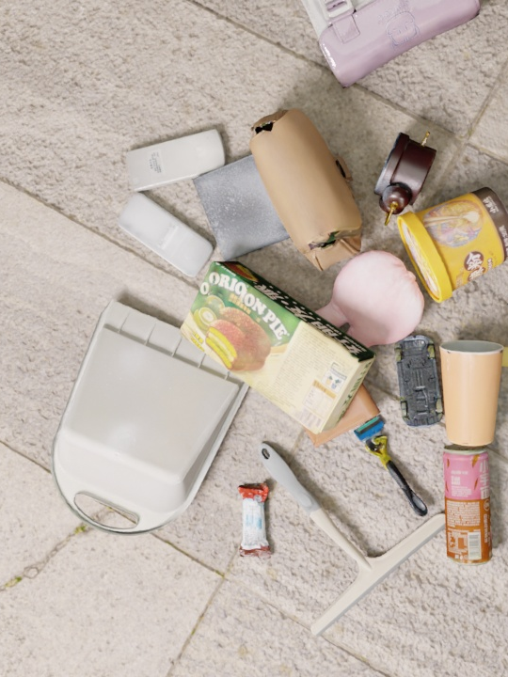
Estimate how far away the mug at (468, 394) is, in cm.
108.6
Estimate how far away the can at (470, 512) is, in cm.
110.1
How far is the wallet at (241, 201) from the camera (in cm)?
114.5
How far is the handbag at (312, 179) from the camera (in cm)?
106.9
